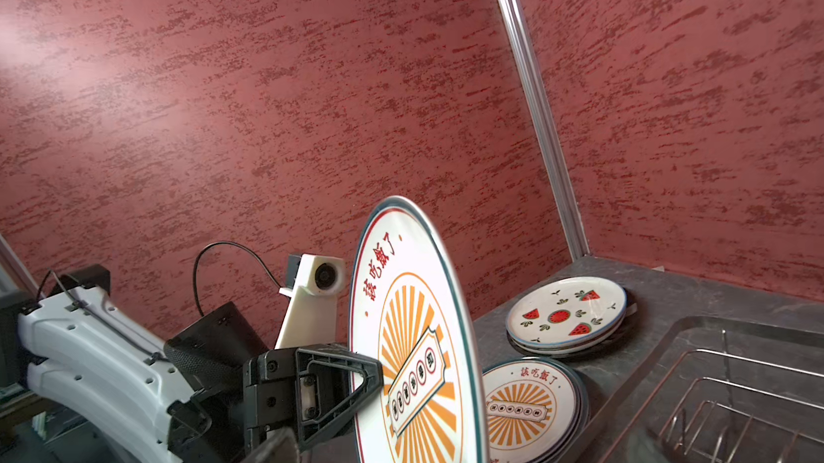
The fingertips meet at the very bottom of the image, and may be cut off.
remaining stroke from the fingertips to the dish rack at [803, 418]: 16.0cm
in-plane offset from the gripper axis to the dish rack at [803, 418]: 33.9cm right; 19.0cm down
